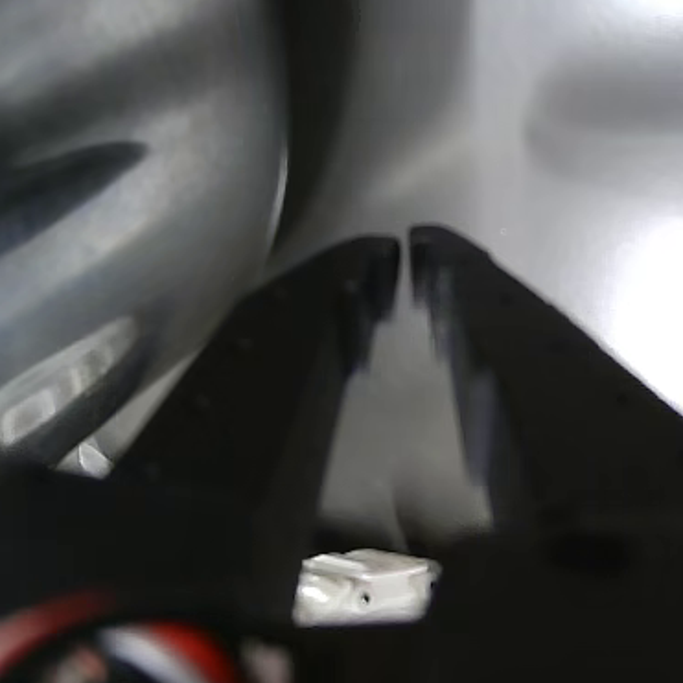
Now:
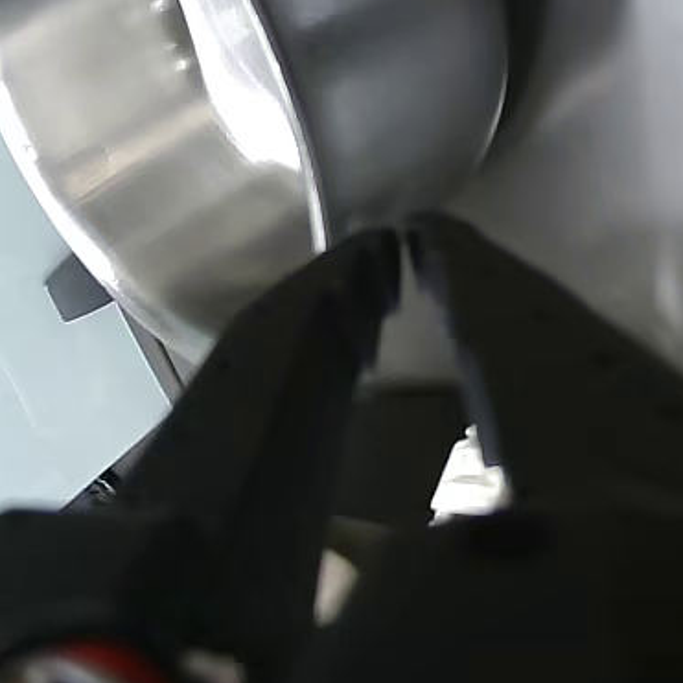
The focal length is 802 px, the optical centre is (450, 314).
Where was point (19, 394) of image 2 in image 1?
out of view
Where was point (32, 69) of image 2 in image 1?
out of view
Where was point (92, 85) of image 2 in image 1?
out of view
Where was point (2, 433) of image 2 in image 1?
out of view
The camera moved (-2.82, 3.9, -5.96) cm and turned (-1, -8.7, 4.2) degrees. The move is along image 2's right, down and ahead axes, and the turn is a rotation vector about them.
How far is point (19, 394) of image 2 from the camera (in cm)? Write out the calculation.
Match in image 1: out of view, so can't triangulate
Depth by eye ≈ 51.4 cm
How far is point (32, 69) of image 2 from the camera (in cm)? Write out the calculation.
Match in image 1: out of view, so can't triangulate
Depth by eye ≈ 28.0 cm
